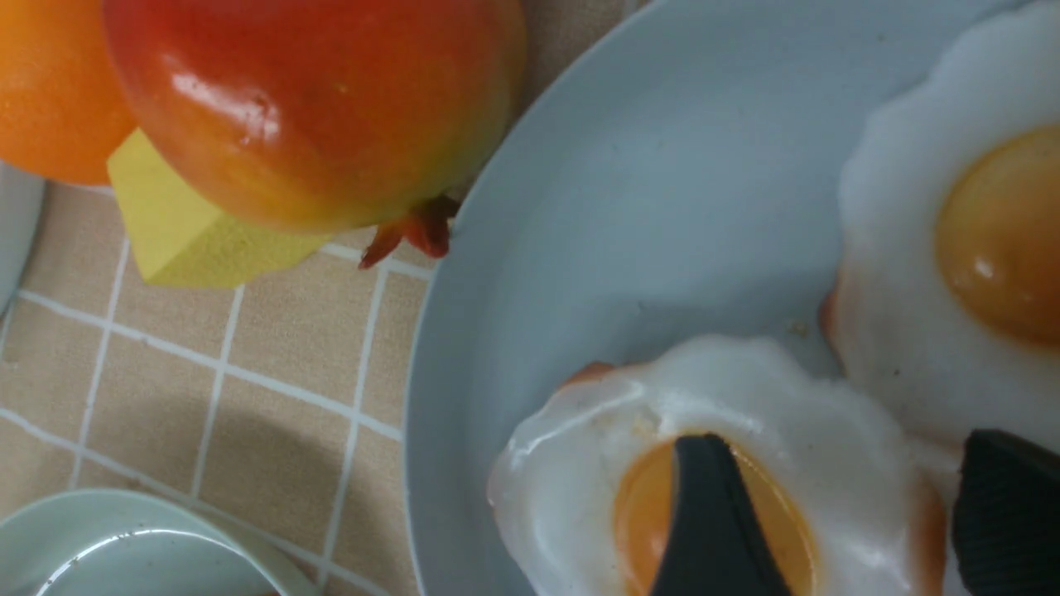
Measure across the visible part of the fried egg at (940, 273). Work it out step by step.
Physical size ~ 6.8 cm
Opposite edges: (940, 58), (940, 444)
Size in pixels = 444 - 58 = 386 px
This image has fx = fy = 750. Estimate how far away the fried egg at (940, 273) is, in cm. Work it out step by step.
Depth = focal length * physical size / size in pixels = 750 * 6.8 / 386 = 13.2 cm
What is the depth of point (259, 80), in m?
0.130
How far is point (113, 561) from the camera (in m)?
0.221
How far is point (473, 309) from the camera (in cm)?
16.9
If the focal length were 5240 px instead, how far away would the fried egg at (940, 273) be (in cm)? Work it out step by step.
Depth = focal length * physical size / size in pixels = 5240 * 6.8 / 386 = 92.3 cm
